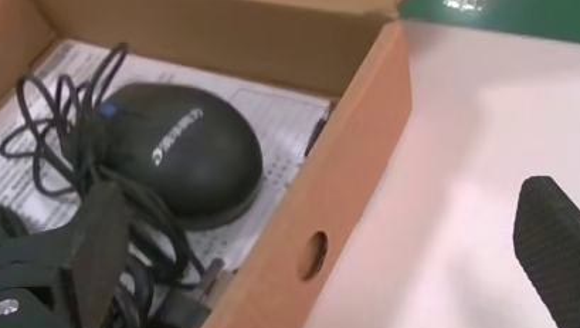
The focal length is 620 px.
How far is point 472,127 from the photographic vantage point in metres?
0.287

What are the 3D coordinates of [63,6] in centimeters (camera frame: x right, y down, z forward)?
(-13.2, -9.2, 35.9)

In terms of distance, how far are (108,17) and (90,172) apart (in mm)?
117

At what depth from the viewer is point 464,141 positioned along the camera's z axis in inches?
11.20

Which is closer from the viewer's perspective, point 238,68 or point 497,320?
point 497,320

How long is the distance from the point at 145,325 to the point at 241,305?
0.154ft

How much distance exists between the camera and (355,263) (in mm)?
268

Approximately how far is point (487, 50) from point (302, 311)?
160mm

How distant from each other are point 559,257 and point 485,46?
0.202 meters

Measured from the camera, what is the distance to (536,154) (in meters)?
0.270

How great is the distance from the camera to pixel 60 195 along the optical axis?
312 mm

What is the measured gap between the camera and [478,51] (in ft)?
1.017

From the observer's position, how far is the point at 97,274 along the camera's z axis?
0.128 m

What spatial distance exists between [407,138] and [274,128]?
0.218 ft

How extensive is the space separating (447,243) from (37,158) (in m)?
0.214

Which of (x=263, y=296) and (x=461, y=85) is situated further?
(x=461, y=85)

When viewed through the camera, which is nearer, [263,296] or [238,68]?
[263,296]

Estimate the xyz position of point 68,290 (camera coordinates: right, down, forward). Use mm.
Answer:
(-41, 23, 114)

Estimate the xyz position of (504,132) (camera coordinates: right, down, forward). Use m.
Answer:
(0.097, -0.014, 0.280)

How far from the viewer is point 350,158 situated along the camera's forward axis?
24.4 cm

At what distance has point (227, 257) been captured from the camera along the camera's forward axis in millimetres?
276
